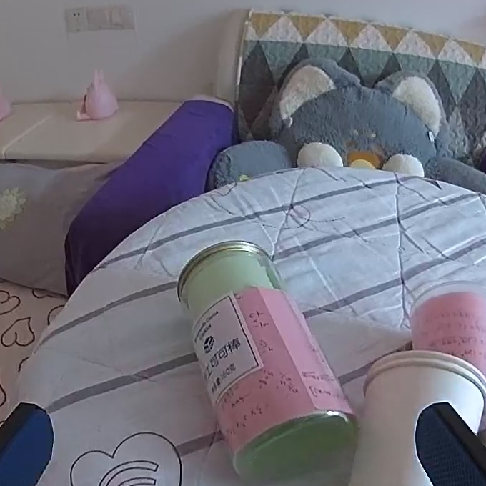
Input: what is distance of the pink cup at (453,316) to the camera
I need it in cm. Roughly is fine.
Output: The pink cup at (453,316) is at a depth of 24 centimetres.
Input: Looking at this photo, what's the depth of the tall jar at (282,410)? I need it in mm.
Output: From the lens, the tall jar at (282,410) is about 190 millimetres away.
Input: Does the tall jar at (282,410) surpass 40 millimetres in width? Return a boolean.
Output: true
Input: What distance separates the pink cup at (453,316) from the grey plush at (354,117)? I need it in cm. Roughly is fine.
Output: The 3D distance between the pink cup at (453,316) and the grey plush at (354,117) comes to 73 centimetres.
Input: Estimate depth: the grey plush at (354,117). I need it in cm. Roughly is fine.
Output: The grey plush at (354,117) lies at roughly 87 centimetres from the camera.
